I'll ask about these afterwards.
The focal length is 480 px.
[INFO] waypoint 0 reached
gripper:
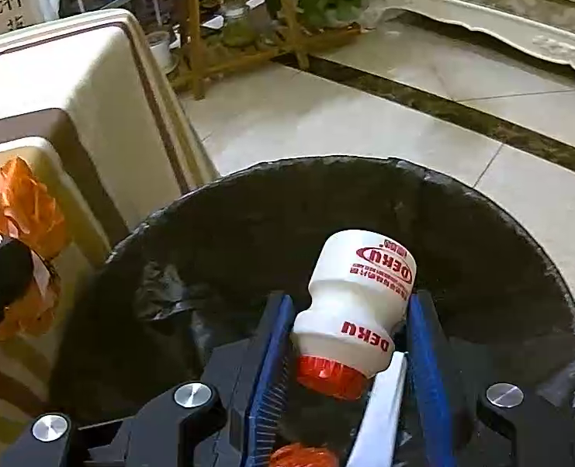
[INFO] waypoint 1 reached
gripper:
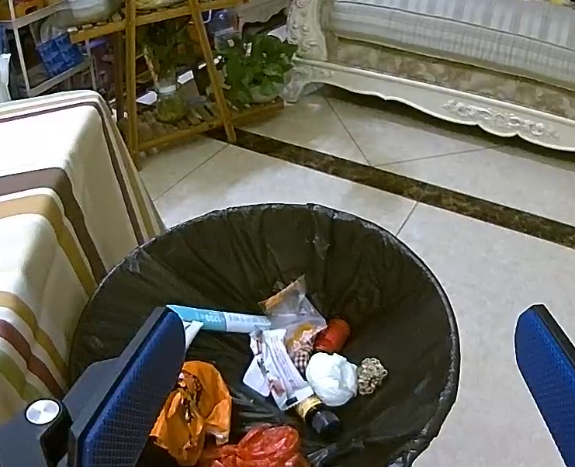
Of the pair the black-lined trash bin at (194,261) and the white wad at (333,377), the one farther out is the black-lined trash bin.
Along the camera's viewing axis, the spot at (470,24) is 124.7cm out.
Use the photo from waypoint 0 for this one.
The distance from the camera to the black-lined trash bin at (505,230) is 24.8cm.
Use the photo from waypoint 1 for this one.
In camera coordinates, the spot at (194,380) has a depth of 31.2cm.
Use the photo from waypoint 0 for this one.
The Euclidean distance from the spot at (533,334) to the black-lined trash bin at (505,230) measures 6.2cm.
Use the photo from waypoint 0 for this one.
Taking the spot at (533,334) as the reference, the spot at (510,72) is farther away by 108.1cm.
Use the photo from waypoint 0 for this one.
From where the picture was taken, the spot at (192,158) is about 47.8cm away.
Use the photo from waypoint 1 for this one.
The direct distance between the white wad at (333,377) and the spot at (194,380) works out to 10.2cm.
